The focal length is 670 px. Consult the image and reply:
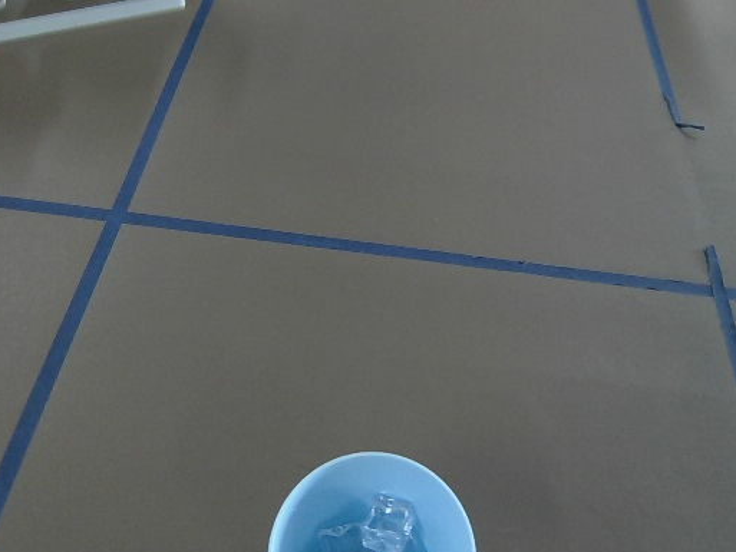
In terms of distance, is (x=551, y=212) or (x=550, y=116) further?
(x=550, y=116)

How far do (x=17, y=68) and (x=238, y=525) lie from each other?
1.282ft

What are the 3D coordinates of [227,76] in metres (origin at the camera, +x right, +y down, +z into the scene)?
(-0.110, -0.156, 0.530)

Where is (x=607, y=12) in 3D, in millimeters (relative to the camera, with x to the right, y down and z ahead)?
(227, -250, 628)

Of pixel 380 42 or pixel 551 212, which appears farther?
pixel 380 42

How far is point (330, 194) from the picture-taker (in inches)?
18.33

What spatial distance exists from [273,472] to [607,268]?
0.26 m

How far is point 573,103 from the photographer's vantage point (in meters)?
0.54

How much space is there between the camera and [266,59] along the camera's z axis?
546 mm

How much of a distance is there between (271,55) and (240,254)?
206mm

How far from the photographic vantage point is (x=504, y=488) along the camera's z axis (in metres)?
0.35

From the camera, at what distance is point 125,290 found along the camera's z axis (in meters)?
0.41

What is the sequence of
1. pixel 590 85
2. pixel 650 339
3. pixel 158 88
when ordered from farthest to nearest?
1. pixel 590 85
2. pixel 158 88
3. pixel 650 339

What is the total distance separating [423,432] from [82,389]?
18.7cm

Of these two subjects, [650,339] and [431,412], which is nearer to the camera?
[431,412]

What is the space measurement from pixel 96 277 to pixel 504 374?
25.2cm

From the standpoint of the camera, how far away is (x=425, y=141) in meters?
0.50

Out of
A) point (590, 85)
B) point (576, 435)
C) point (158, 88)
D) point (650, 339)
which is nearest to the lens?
point (576, 435)

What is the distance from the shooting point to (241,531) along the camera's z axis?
329mm

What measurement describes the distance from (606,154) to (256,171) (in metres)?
0.27

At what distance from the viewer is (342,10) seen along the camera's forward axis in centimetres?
59.5

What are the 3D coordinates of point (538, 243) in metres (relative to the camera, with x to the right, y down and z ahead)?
(0.117, -0.023, 0.454)

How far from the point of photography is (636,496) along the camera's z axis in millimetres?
353
